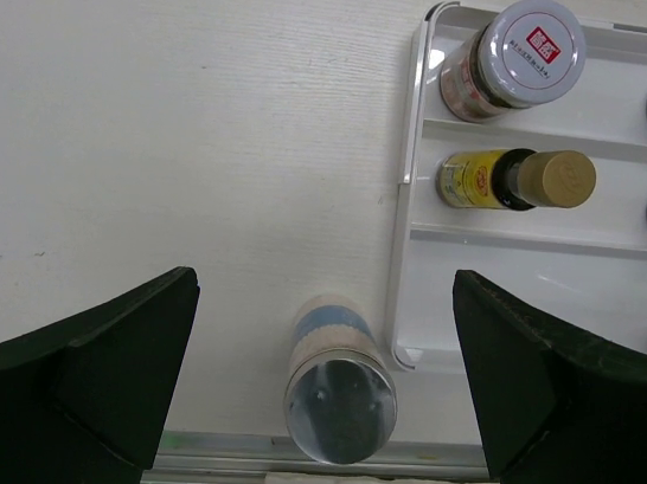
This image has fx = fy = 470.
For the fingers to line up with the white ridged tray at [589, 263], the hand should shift 8.4 in to the right.
